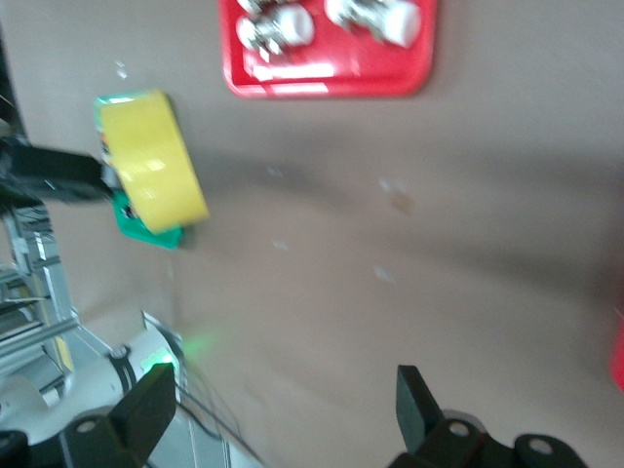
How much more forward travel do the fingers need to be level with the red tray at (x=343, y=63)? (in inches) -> 14.1
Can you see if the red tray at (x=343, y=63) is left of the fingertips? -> no
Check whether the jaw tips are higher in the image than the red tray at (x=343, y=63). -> no
